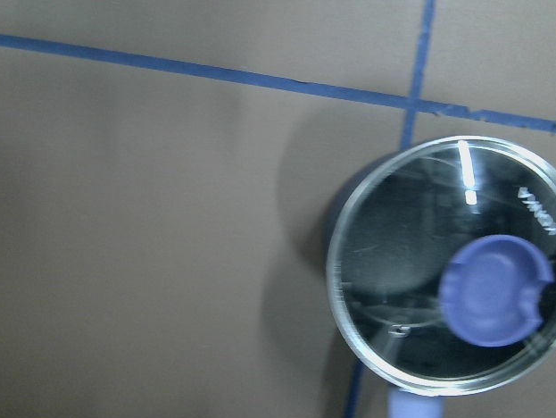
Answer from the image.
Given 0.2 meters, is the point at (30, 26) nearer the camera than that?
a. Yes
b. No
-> b
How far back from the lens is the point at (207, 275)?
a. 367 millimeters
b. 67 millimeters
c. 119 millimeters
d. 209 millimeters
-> a
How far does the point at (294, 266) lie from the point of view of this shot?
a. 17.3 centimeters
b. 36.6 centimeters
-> b
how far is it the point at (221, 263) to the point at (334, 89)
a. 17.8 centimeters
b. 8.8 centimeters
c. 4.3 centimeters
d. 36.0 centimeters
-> a
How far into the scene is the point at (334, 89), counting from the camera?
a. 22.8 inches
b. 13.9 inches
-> b
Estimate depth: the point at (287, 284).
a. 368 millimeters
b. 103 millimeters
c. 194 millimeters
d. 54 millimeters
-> a
